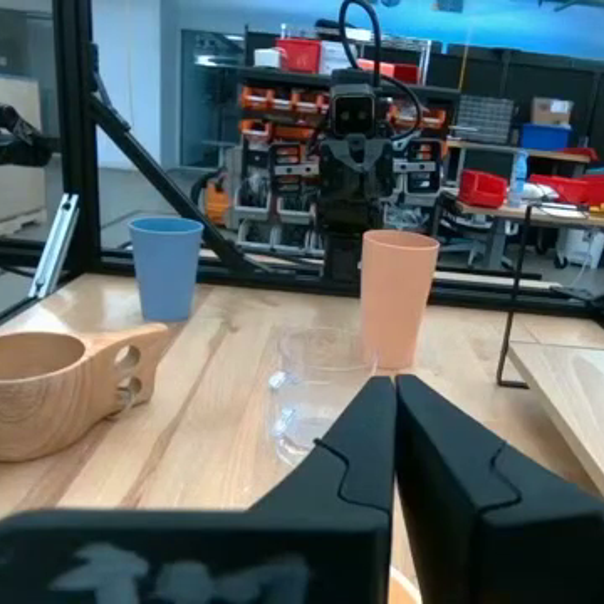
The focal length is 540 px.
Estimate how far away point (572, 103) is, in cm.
431.4
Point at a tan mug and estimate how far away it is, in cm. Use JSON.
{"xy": [36, 383], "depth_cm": 34.0}
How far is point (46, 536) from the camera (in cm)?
3.5
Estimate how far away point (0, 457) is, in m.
0.350
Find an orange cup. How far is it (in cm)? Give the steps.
Position in the image: (400, 252)
Endpoints: (361, 295), (426, 304)
Size in the image = √((426 − 361)² + (304 − 295)²) = 66 px
Actual size ≈ 6.4 cm
Distance from the camera = focal length × actual size / size in the image = 540 × 6.4 / 66 = 52.4 cm
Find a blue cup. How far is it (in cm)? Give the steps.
Position in the image: (165, 237)
Endpoints: (136, 269), (197, 269)
Size in the image = 197 − 136 = 61 px
Actual size ≈ 6.4 cm
Distance from the camera = focal length × actual size / size in the image = 540 × 6.4 / 61 = 56.7 cm
